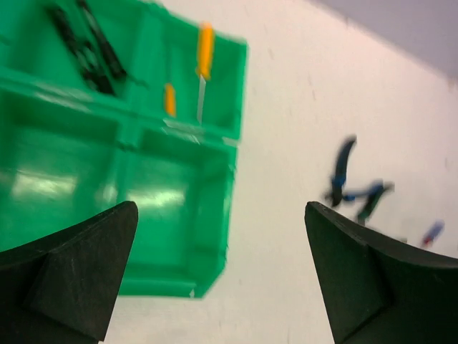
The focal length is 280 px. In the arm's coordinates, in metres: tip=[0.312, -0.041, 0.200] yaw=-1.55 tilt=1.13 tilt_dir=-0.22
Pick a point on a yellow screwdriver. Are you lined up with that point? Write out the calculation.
Yellow screwdriver: at (205, 43)
Spot straight below the gripper: (148, 219)
Gap right in the picture ≈ 0.053 m
Gap up in the picture ≈ 0.221 m
Picture right, in the arm's axes = (cos(yaw), sin(yaw)) = (cos(-1.55), sin(-1.55)) = (0.021, -1.000)
Picture up, in the arm's axes = (-sin(yaw), cos(yaw)) = (1.000, 0.021)
Move = gap right × picture right + gap up × picture up = 0.053 × (0.021, -1.000) + 0.221 × (1.000, 0.021) = (0.222, -0.048) m
Goal = tip + move = (0.312, -0.041) + (0.222, -0.048) = (0.534, -0.089) m
Length of the move = √(0.222² + (-0.048)²) = 0.227 m
Lined up (within 0.02 m)? 0.227 ≥ 0.02, so no
